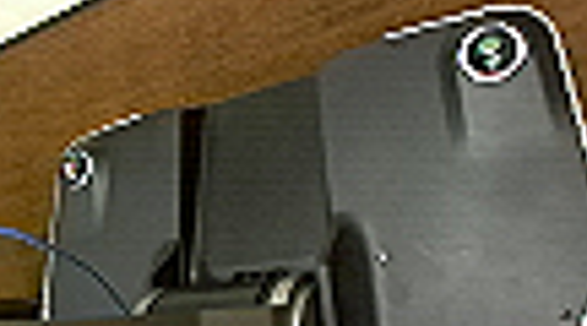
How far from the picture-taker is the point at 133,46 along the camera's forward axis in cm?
97.5

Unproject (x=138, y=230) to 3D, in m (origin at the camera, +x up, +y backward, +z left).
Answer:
(-0.085, -0.608, 0.194)

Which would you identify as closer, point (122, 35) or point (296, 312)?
point (296, 312)

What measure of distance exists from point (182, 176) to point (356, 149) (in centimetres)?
22.9

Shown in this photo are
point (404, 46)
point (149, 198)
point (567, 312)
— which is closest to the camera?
point (567, 312)

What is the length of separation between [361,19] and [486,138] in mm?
394

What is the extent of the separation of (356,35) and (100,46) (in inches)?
21.92

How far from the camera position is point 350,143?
50.2cm

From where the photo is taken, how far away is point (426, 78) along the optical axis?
0.485 meters

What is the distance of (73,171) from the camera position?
67.5 centimetres

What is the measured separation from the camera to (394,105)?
49.3 centimetres

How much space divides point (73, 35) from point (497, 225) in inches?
38.01

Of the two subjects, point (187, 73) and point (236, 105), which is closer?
point (236, 105)

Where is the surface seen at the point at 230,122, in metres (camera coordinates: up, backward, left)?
(0.054, -0.642, 0.082)

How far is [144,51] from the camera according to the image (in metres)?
0.962

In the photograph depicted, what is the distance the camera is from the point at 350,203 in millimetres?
487

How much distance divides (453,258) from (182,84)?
0.632 m

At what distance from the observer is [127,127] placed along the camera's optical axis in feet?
2.149

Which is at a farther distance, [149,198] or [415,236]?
[149,198]

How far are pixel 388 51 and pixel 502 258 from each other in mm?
229

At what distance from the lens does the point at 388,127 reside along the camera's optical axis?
0.490 m

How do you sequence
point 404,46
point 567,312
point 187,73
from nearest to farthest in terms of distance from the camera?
point 567,312
point 404,46
point 187,73

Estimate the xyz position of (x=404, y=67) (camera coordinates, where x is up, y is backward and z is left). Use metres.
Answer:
(0.096, -0.498, -0.111)
